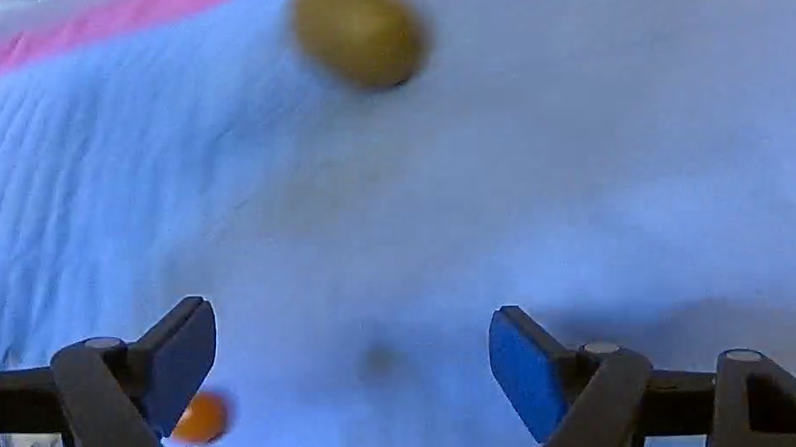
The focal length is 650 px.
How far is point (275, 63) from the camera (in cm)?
34.3
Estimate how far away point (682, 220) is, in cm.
23.2
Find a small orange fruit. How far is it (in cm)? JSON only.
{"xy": [205, 419], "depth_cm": 23.9}
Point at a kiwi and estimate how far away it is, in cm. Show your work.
Pixel: (359, 31)
Edge pixels: (292, 11), (424, 55)
Size in the image = √((424 − 292)² + (55 − 11)²) = 139 px
Actual size ≈ 6.5 cm
Depth = focal length × actual size ÷ size in the image = 650 × 6.5 ÷ 139 = 30.4 cm
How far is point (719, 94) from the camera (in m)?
0.256
